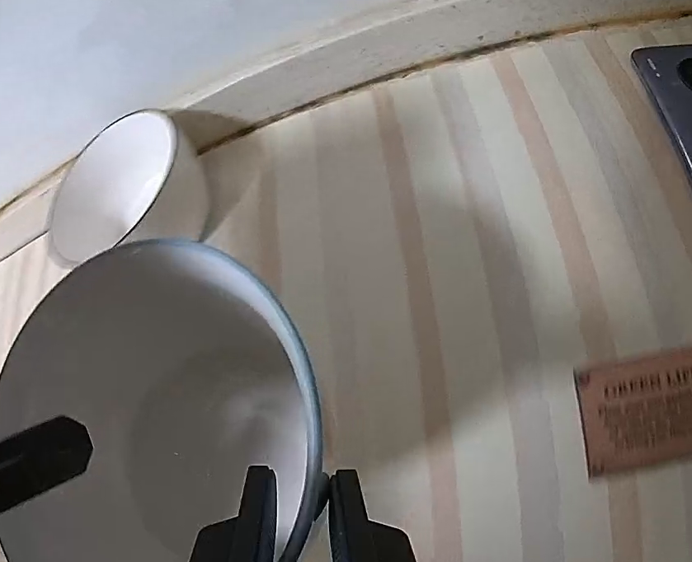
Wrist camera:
Find the distance between the point at (342, 526) and the camera. In inches, please. Roughly is fine. Use a full sentence.
Along the camera's viewing axis, the point at (342, 526) is 3 in out.

Of the two, the point at (61, 89) and the brown label located at (660, 408), which one is farther back? Use a full sentence.
Of the two, the point at (61, 89) and the brown label located at (660, 408), the farther is the point at (61, 89).

Where along the depth axis is the point at (670, 38), counting from the camera (inches)? Roughly is fine. Use a full sentence.
The picture puts the point at (670, 38) at a depth of 8 in.

What's the as-the-crow-flies distance from the point at (670, 38) to the brown label located at (660, 408) (inches)? Roughly is fine. Use a full sentence.
The 3D distance between the point at (670, 38) and the brown label located at (660, 408) comes to 8 in.

Estimate how far from the lens the point at (473, 302) is. In inches, please. Roughly is fine. Use a full sentence.
From the viewpoint of this photo, the point at (473, 302) is 8 in away.

How far back from the lens is the point at (86, 96) (inches)? Roughly is fine. Use a full sentence.
From the viewpoint of this photo, the point at (86, 96) is 11 in away.

Find the depth of the point at (94, 227). In inches, please. Roughly is fine. Use a full sentence.
Along the camera's viewing axis, the point at (94, 227) is 13 in out.

is the point at (524, 401) closer than 4.8 in to the camera
No

